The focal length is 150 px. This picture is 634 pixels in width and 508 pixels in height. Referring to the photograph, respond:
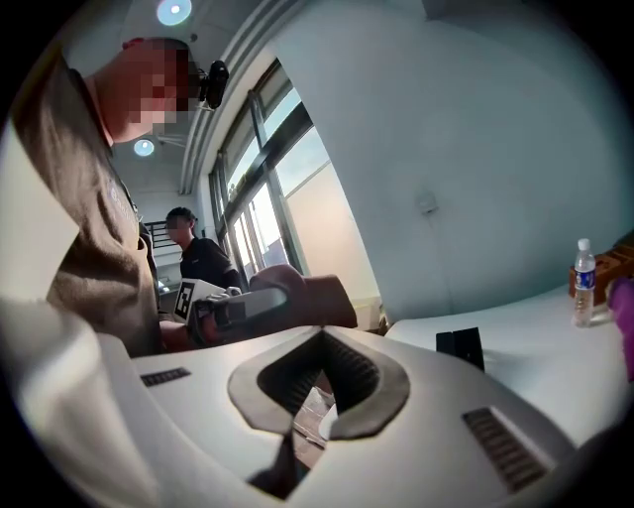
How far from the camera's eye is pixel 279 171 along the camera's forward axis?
1.663 meters

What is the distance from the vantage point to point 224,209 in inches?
103.64

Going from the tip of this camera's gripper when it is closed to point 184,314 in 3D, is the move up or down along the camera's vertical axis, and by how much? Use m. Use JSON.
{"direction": "down", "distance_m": 0.030}

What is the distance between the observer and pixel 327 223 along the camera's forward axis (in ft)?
4.404

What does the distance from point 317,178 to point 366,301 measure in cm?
118.9

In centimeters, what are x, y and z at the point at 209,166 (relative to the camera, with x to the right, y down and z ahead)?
(-293.2, -229.5, 316.7)

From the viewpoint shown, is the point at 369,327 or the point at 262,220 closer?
the point at 369,327

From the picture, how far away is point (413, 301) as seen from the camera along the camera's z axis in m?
0.667

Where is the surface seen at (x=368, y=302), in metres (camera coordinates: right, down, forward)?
(0.408, 0.418, 1.175)

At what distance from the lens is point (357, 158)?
0.734 m

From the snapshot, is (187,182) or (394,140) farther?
(187,182)

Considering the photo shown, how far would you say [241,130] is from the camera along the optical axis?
237.8 cm

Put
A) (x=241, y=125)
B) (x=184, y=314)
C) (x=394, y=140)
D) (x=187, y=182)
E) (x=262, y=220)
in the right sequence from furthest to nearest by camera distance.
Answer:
(x=187, y=182) → (x=241, y=125) → (x=262, y=220) → (x=394, y=140) → (x=184, y=314)

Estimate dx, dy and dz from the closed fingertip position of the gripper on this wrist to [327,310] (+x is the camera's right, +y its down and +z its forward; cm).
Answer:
(1.6, 0.8, 4.3)

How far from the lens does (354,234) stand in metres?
1.195

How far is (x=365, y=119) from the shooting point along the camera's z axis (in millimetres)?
656

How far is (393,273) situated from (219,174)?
4.040 meters

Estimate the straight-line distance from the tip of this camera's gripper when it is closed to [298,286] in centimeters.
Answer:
5.5

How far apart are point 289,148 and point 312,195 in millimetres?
681

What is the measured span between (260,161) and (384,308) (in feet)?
6.651

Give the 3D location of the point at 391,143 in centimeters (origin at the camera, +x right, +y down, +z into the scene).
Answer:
(36.5, -54.3, 61.1)

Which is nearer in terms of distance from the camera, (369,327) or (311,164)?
(369,327)

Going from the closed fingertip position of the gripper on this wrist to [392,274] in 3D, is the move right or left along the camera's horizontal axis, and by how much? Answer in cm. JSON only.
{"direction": "right", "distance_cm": 38.7}

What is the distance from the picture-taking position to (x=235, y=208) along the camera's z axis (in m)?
2.357

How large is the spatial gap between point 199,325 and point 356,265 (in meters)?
1.178

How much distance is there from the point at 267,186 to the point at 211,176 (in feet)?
10.641

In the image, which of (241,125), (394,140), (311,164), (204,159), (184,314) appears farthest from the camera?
(204,159)
